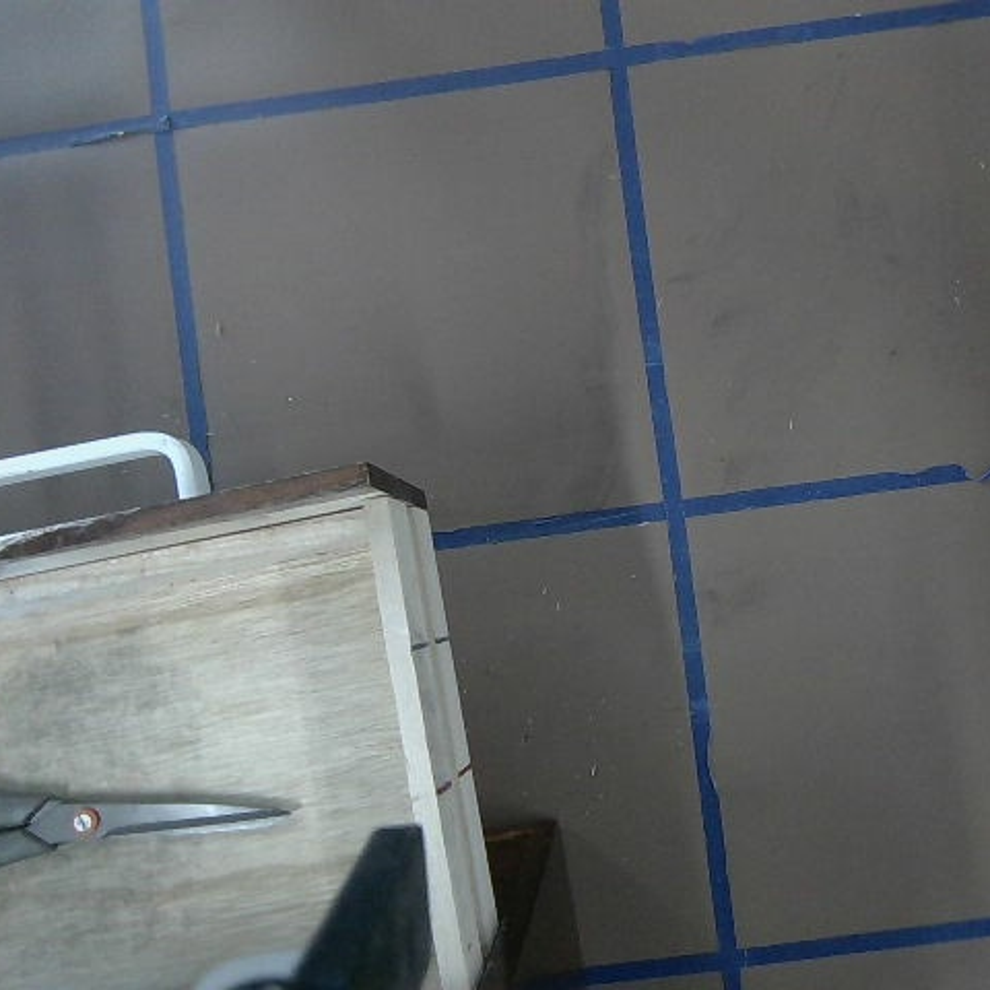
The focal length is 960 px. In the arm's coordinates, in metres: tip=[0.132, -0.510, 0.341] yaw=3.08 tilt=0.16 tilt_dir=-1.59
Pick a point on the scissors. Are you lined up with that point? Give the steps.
Scissors: at (19, 826)
Where the gripper would land: (675, 647)
Offset right in the picture ≈ -0.264 m
Offset up in the picture ≈ -0.055 m
Picture right, in the arm's axes = (cos(yaw), sin(yaw)) = (cos(3.08), sin(3.08)) = (-0.998, 0.062)
Picture up, in the arm's axes = (-sin(yaw), cos(yaw)) = (-0.062, -0.998)
Move = offset right · picture right + offset up · picture up = -0.264 · (-0.998, 0.062) + (-0.055) · (-0.062, -0.998) = (0.267, 0.039) m
Goal = tip + move = (0.132, -0.510) + (0.267, 0.039) = (0.399, -0.471) m
Distance to move = √(0.267² + 0.039²) = 0.270 m
Lined up (within 0.02 m)? 0.270 ≥ 0.02, so no
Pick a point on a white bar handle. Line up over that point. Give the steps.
White bar handle: at (124, 448)
Where the gripper would land: (675, 647)
Offset right in the picture ≈ -0.279 m
Offset up in the picture ≈ 0.108 m
Picture right, in the arm's axes = (cos(yaw), sin(yaw)) = (cos(3.08), sin(3.08)) = (-0.998, 0.062)
Picture up, in the arm's axes = (-sin(yaw), cos(yaw)) = (-0.062, -0.998)
Move = offset right · picture right + offset up · picture up = -0.279 · (-0.998, 0.062) + 0.108 · (-0.062, -0.998) = (0.272, -0.125) m
Goal = tip + move = (0.132, -0.510) + (0.272, -0.125) = (0.404, -0.635) m
Distance to move = √(0.272² + (-0.125)²) = 0.299 m
Lined up before the move (within 0.02 m)? 0.299 ≥ 0.02, so no
